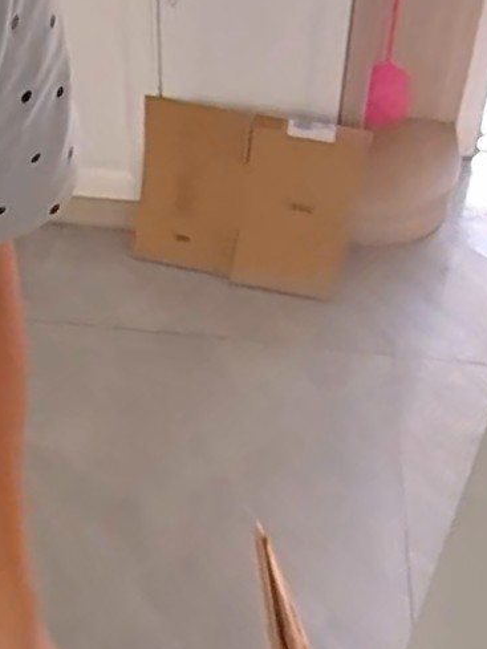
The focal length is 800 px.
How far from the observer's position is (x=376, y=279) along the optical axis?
6.257ft

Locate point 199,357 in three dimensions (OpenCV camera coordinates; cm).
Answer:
(-9.4, 6.9, 173.8)

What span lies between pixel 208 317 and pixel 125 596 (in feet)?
2.403

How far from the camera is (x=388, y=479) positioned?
4.958 ft

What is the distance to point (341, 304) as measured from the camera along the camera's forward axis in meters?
1.896

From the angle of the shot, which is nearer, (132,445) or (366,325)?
(132,445)

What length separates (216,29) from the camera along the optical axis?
1.736 meters

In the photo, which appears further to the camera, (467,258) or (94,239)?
(467,258)

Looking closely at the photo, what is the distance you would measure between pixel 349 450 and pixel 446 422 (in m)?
0.264

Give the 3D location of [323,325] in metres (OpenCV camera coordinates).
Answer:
(0.184, 0.002, 1.849)

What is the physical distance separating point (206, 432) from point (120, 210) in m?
0.658

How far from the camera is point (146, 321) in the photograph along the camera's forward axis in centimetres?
179.4

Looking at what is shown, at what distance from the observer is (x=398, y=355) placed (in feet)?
6.037

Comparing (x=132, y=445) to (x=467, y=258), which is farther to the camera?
(x=467, y=258)

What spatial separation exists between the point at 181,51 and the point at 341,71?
378 mm

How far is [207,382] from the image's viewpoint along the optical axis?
1690mm

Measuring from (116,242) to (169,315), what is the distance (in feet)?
0.868

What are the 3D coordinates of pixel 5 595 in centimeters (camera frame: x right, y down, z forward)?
(-12.5, 14.2, 44.2)

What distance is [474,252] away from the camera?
2233mm

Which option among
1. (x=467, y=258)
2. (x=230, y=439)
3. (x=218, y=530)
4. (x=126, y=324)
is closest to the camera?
(x=218, y=530)

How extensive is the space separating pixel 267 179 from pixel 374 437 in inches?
25.34

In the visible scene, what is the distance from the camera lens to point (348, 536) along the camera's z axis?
144.7cm

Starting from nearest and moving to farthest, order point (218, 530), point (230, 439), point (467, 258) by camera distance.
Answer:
point (218, 530)
point (230, 439)
point (467, 258)
